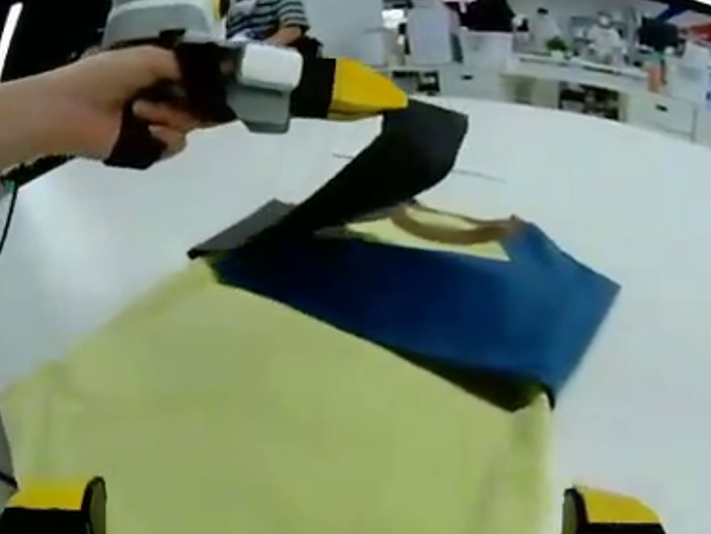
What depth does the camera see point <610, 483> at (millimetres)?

147mm

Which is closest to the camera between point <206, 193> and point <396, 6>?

Point <206, 193>

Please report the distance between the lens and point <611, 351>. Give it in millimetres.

220mm

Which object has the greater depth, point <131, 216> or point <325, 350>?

Point <131, 216>

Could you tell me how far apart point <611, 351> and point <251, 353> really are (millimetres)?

242mm

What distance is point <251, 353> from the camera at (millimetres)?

258mm

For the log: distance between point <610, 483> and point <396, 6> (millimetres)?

6138mm

